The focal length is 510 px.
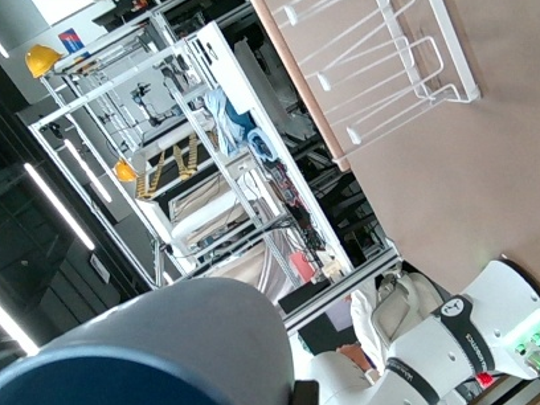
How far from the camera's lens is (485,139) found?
660 millimetres

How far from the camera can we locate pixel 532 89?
0.513m

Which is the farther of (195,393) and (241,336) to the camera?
(195,393)

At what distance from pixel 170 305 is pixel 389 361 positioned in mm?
687

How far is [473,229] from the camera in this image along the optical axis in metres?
0.867

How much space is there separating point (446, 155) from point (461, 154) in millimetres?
55

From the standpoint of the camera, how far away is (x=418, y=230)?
3.889 ft

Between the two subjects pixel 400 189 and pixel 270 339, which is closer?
pixel 270 339

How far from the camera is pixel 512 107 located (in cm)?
56.3

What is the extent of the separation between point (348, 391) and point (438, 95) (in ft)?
1.505

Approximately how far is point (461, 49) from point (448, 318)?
403 mm

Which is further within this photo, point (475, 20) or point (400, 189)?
point (400, 189)

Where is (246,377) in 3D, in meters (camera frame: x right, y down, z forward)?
(-0.006, 0.043, 0.125)

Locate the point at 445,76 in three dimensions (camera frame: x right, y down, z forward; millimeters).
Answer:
(227, -164, 648)

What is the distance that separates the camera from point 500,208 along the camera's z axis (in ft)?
2.386

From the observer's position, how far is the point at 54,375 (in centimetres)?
15.1

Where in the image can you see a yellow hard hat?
(41, 60)

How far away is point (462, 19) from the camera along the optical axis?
0.562 metres
